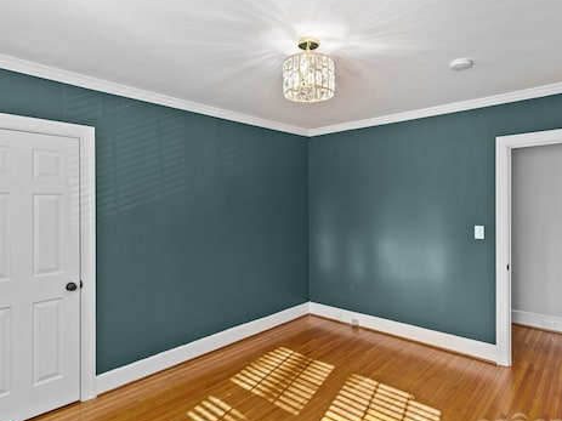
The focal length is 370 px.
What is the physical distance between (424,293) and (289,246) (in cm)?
177

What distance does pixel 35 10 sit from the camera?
2.08 m

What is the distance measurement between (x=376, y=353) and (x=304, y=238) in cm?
184

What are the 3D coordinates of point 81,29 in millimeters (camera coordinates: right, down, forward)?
(-1195, -1093, 2295)

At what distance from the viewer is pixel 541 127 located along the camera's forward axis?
3.28 meters

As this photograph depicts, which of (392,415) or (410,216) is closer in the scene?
(392,415)

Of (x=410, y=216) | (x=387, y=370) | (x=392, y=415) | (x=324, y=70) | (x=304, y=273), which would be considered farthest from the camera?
(x=304, y=273)

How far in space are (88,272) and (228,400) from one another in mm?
1556

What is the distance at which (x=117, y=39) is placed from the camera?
7.93ft

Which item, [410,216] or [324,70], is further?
[410,216]

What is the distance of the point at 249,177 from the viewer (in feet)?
14.6

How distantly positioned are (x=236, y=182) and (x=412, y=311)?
251 centimetres

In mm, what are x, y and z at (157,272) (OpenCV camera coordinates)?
(-1172, 587, 3646)

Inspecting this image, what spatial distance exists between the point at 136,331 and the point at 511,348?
368cm

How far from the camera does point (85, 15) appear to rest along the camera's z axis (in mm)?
2120

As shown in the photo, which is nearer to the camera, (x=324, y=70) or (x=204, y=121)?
(x=324, y=70)

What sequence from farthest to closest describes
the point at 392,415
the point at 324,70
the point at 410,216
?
the point at 410,216
the point at 392,415
the point at 324,70

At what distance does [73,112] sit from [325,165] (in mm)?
3010

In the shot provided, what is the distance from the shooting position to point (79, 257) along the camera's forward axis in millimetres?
3128

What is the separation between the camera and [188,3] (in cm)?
195

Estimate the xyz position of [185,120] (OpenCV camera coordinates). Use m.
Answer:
(-0.96, -0.91, 3.82)

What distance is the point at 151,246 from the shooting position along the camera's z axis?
3.59 metres

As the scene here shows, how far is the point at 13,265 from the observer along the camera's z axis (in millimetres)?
2808
